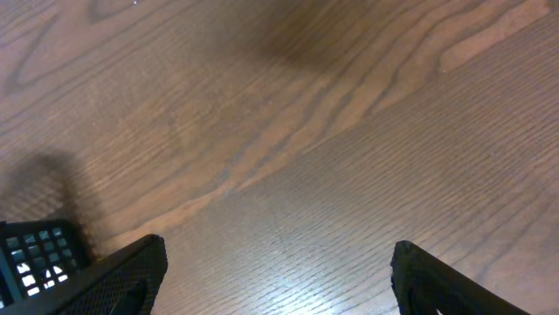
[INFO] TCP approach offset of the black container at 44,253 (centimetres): 13
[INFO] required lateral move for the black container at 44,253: left
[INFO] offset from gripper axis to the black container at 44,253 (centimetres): left by 22 and down by 13
